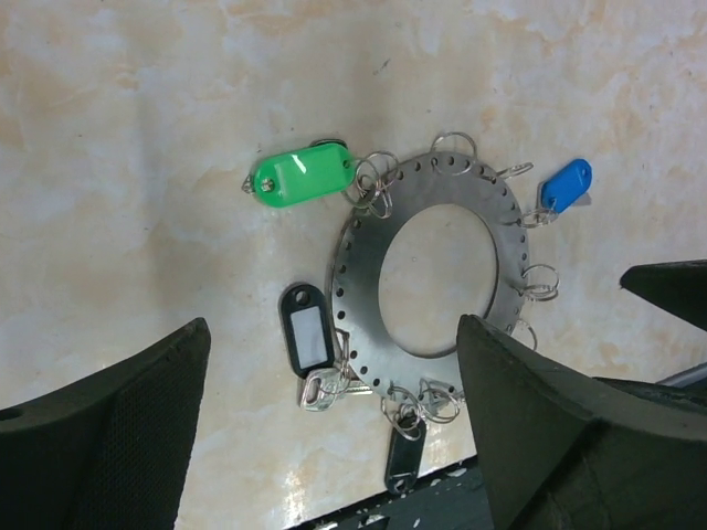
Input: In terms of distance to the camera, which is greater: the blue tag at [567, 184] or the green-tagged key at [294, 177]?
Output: The blue tag, I'd say.
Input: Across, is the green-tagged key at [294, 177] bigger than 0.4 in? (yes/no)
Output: Yes
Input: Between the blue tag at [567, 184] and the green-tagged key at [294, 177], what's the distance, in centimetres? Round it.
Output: Looks like 19 cm.
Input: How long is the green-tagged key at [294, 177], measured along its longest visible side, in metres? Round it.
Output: I make the green-tagged key at [294, 177] about 0.05 m.
